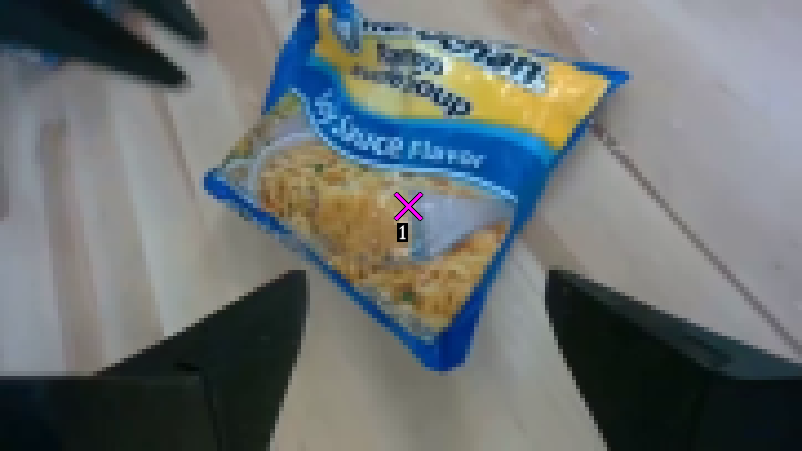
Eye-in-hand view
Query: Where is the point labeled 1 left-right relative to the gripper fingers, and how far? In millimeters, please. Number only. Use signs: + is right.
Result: -7
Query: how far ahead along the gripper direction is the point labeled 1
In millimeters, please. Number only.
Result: 35
